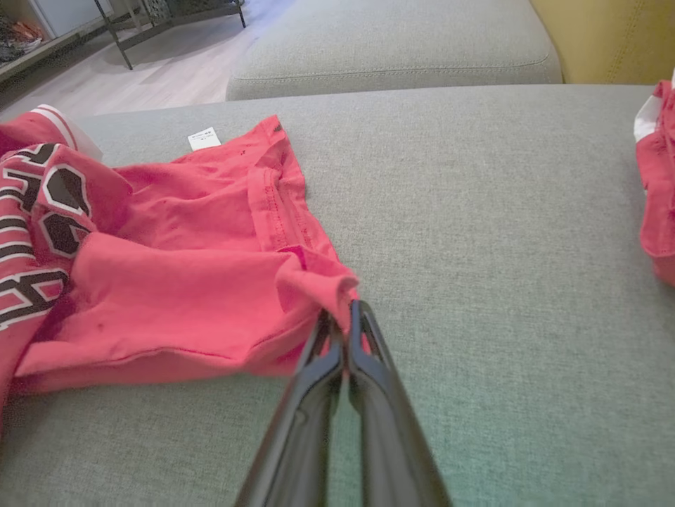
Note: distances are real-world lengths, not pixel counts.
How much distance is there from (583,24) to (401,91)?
30.2 cm

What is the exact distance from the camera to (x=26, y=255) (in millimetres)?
170

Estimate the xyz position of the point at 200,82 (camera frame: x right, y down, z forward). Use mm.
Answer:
(-590, -738, 1503)

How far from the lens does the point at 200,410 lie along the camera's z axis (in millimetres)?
165

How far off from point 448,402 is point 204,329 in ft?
0.37

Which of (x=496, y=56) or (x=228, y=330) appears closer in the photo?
(x=228, y=330)

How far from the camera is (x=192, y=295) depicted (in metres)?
0.16

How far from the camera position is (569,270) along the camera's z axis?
7.07 inches

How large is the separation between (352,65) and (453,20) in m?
0.19

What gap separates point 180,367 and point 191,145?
0.762 feet

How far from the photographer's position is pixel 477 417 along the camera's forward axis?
14.3cm

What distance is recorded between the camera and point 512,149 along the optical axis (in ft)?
0.83

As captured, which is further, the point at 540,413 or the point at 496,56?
the point at 496,56

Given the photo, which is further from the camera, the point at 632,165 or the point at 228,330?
the point at 632,165

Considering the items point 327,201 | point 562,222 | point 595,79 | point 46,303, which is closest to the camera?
point 46,303

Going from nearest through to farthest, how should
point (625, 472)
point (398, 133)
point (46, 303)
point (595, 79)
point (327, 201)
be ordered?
point (625, 472), point (46, 303), point (327, 201), point (398, 133), point (595, 79)

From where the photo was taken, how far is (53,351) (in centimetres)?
15.3

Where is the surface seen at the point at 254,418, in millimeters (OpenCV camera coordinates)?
(-37, 75, 158)

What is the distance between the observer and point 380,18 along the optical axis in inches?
24.53

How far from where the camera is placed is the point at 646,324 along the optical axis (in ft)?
0.51

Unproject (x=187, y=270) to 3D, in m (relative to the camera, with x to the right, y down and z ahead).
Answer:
(-0.070, 0.008, 0.164)

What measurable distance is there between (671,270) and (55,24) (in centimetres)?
273.0
